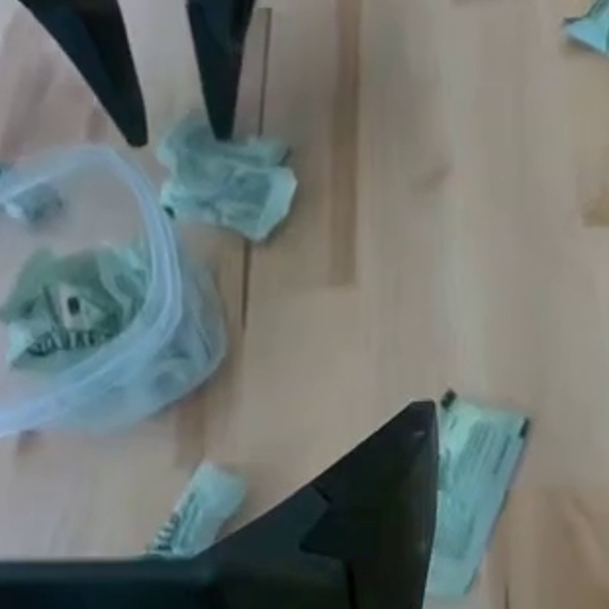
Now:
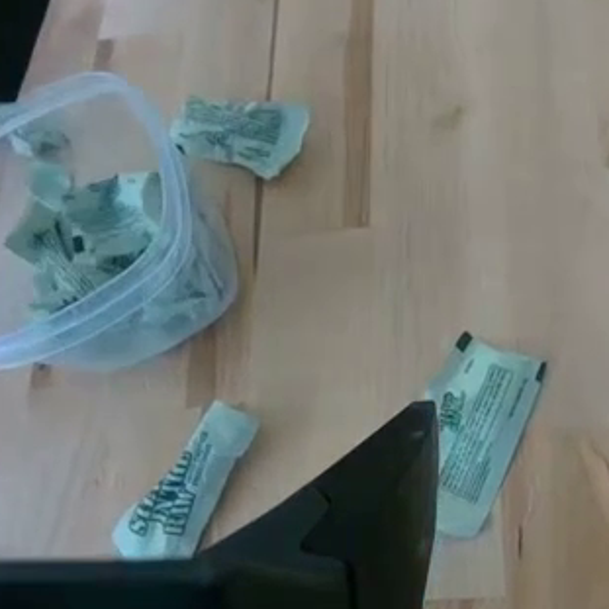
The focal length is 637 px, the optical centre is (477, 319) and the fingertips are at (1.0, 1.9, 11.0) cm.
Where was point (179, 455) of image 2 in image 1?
[166, 518]
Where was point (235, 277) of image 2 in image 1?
[225, 338]
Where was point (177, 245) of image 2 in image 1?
[168, 309]
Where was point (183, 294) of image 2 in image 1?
[172, 356]
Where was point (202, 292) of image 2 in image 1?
[191, 354]
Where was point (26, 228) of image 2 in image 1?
[18, 295]
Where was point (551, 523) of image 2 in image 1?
[536, 581]
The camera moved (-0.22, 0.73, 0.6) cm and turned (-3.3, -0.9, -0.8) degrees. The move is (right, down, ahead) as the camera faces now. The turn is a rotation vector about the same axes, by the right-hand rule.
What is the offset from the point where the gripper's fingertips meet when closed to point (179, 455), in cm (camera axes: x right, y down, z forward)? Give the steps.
In image 1: (166, 518)
Lens distortion: small
With the camera's turn undone = (166, 518) rotated by (3.3, 0.9, 0.8) degrees = (181, 473)
Parallax in y = 473 - 455 = 18 px
Pixels from centre = 473 - 319 = 154 px
Depth = (focal length * move down - pixels from centre * move ahead) / parallax = (637 * 0.73 - 154 * 0.6) / 18 = (465.01 - 92.4) / 18 = 372.61 / 18 = 20.7 cm
Right of the camera = (x - centre x) * depth / focal length = (179 - 477) * 20.7 / 637 = -9.7 cm
Down from the camera = (y - centre y) * depth / focal length = (455 - 319) * 20.7 / 637 = 4.4 cm
From the fingertips = (right, down, depth) - fingertips = (-9.7, 4.4, 20.7) - (1.0, 1.9, 11.0) = (-10.7, 2.5, 9.7) cm
Between the fingers? no
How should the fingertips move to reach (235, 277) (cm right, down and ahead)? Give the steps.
In image 1: (225, 338)
Lens distortion: small
With the camera's turn undone = (225, 338) rotated by (3.3, 0.9, 0.8) degrees = (236, 298)
Parallax in y = 298 - 277 = 21 px
Pixels from centre = 298 - 319 = -21 px
Depth = (focal length * move down - pixels from centre * move ahead) / parallax = (637 * 0.73 - (-21) * 0.6) / 21 = (465.01 - (-12.6)) / 21 = 477.61 / 21 = 22.7 cm
Right of the camera = (x - centre x) * depth / focal length = (235 - 477) * 22.7 / 637 = -8.6 cm
Down from the camera = (y - centre y) * depth / focal length = (277 - 319) * 22.7 / 637 = -1.5 cm
From the fingertips = (right, down, depth) - fingertips = (-8.6, -1.5, 22.7) - (1.0, 1.9, 11.0) = (-9.6, -3.4, 11.7) cm
Between the fingers? no
